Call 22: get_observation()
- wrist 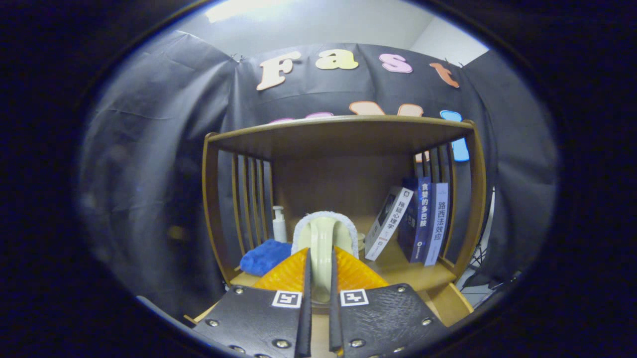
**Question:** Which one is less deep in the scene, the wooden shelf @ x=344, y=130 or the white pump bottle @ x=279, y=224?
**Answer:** The wooden shelf

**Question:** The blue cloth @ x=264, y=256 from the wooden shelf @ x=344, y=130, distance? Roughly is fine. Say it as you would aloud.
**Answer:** Thirty-eight centimetres

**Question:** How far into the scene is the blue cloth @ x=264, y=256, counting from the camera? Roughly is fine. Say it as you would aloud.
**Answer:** Thirty-five centimetres

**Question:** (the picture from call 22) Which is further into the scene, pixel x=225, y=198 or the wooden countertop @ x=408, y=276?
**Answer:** Pixel x=225, y=198

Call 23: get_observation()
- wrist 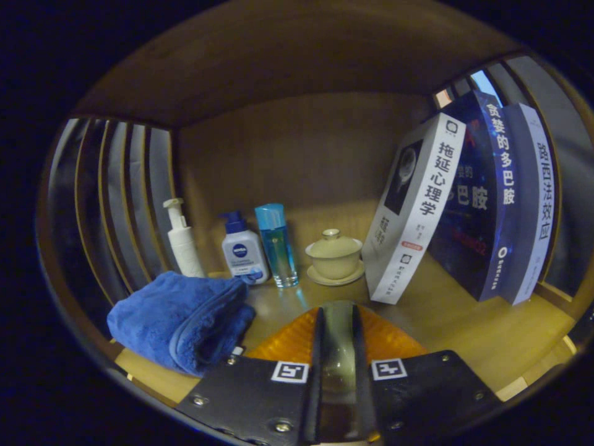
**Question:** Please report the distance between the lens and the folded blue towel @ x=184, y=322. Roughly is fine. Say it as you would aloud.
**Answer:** Fourteen centimetres

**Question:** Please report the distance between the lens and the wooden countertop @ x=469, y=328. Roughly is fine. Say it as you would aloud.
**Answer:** Eleven centimetres

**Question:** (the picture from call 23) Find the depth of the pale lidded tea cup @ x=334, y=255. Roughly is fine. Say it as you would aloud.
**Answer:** Twenty-five centimetres

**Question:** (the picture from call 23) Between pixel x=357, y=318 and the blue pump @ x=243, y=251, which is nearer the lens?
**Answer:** Pixel x=357, y=318

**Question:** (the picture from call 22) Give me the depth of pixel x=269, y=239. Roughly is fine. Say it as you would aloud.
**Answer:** Forty-seven centimetres

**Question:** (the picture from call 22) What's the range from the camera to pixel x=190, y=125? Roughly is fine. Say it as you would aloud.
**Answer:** Fifty-one centimetres

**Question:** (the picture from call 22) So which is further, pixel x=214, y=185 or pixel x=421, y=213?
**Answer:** Pixel x=421, y=213

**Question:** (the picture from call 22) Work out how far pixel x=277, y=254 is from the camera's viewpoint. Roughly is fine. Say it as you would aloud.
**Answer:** Thirty-seven centimetres

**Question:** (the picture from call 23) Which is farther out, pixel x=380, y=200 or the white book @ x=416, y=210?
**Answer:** Pixel x=380, y=200

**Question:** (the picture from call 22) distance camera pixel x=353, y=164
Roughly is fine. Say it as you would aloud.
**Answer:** Fifty-seven centimetres

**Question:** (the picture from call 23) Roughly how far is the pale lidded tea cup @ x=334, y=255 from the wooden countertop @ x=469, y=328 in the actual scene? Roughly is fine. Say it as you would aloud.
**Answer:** Nineteen centimetres

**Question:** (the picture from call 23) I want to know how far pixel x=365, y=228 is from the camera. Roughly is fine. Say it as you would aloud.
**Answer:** Thirty-four centimetres

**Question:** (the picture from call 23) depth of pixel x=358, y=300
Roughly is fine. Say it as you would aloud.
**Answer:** Twenty-two centimetres

